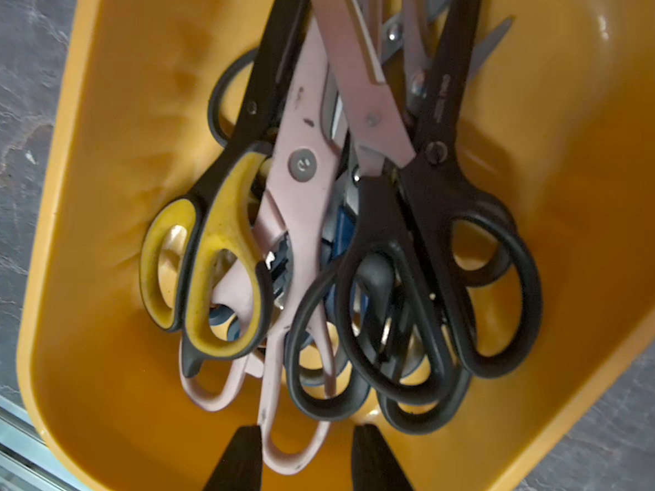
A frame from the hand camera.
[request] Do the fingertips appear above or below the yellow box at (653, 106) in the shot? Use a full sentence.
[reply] The fingertips appear below the yellow box at (653, 106) in the shot.
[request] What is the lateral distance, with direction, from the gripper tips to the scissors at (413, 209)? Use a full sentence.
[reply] The off-center distance of the scissors at (413, 209) from the gripper centerline is 0.036 m to the right.
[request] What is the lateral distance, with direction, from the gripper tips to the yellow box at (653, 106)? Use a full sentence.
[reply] The off-center distance of the yellow box from the gripper centerline is 0.105 m to the right.
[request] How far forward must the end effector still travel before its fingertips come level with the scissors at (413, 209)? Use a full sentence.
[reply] Depth-wise, along the approach, the scissors at (413, 209) lie in front of the fingers by 0.052 m.
